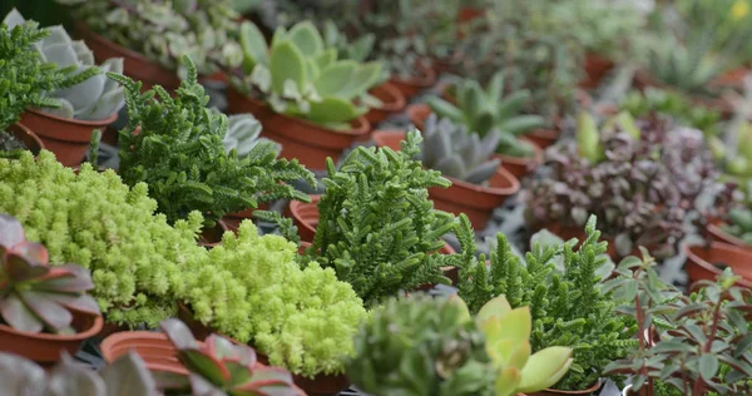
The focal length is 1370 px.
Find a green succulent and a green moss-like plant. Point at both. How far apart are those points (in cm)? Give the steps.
Green succulent: at (305, 75), depth ≈ 103.1 cm
Green moss-like plant: at (196, 156), depth ≈ 82.4 cm
Gap across the image ≈ 8.7 cm
Depth gap = 103.1 − 82.4 = 20.7 cm
Straight-line distance = √(gap across the image² + depth gap²) = √(8.7² + 20.7²) = 22.5 cm
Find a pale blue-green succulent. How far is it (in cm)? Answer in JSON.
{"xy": [459, 151], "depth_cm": 103.9}
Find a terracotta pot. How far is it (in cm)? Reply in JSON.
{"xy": [298, 132], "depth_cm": 102.5}
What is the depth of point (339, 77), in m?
1.072
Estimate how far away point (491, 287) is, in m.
0.807
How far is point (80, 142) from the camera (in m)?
0.881
